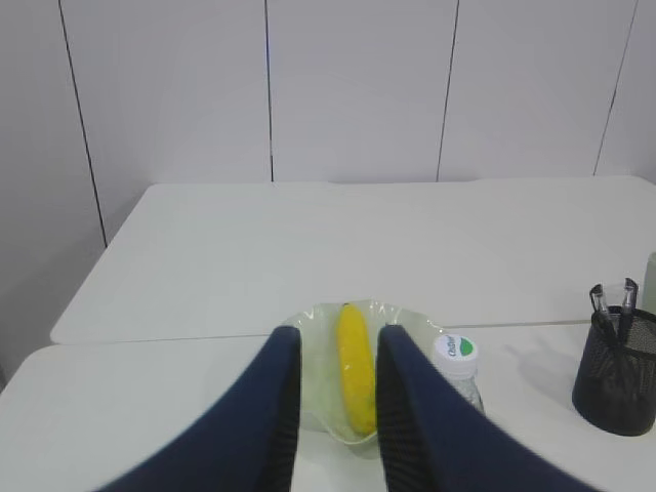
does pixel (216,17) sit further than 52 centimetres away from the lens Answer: Yes.
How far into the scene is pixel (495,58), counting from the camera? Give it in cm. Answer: 111.6 centimetres or so.
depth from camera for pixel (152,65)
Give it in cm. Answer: Depth: 105.8 centimetres.
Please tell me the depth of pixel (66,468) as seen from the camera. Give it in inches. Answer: Depth: 18.5 inches.
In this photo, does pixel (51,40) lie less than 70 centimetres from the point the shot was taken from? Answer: No.
